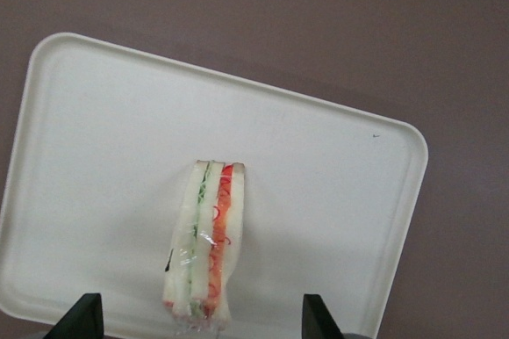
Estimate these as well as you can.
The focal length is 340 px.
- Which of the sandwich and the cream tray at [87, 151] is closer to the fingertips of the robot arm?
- the sandwich
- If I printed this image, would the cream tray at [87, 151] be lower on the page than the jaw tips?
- no
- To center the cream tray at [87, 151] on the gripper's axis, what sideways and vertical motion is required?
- left by 120 mm, up by 62 mm
